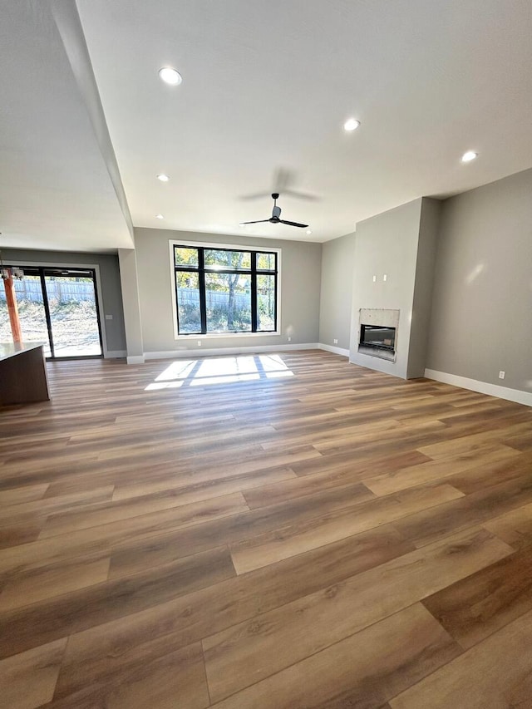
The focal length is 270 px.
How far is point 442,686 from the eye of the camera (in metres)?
0.93

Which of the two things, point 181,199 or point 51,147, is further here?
point 181,199

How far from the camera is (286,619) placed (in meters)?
1.13

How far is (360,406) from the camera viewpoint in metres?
3.54

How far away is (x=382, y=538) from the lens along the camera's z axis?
5.07 ft

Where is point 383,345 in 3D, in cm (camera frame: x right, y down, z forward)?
(226, -18, 529)

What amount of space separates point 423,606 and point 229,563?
2.92 ft

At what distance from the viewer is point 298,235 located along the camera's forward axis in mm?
6723

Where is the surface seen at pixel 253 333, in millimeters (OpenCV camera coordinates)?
(-344, -555, 7340)

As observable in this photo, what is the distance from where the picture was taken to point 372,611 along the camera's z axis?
3.85 ft

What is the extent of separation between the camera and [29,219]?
12.3ft

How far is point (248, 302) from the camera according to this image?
286 inches

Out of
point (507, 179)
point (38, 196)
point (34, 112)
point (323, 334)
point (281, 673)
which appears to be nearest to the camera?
point (281, 673)

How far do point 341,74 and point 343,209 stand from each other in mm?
3012

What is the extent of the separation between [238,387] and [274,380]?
73 centimetres

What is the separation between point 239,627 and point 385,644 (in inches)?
22.2

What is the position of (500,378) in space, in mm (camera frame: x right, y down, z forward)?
(3306, 339, 3867)

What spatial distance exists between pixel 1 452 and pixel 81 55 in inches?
120

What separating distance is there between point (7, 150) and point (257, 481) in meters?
3.10

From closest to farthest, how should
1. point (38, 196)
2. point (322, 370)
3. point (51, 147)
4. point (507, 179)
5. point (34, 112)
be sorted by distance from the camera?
point (34, 112) < point (51, 147) < point (38, 196) < point (507, 179) < point (322, 370)

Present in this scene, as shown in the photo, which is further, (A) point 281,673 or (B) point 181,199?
(B) point 181,199

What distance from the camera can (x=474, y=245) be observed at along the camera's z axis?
4098mm

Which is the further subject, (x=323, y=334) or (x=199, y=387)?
(x=323, y=334)
